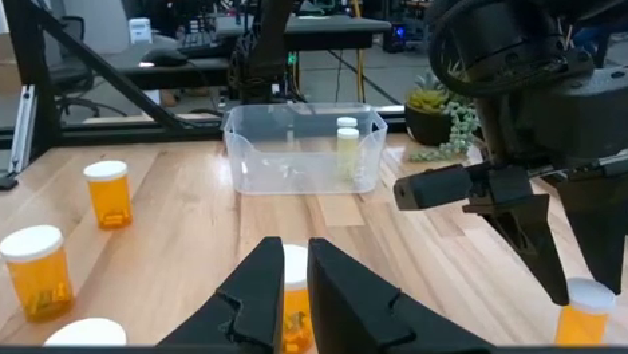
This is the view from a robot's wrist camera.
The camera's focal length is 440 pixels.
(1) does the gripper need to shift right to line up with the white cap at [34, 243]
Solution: no
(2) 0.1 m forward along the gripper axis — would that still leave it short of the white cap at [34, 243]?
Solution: yes
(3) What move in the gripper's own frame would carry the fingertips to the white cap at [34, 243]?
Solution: left by 0.180 m / down by 0.104 m / forward by 0.195 m
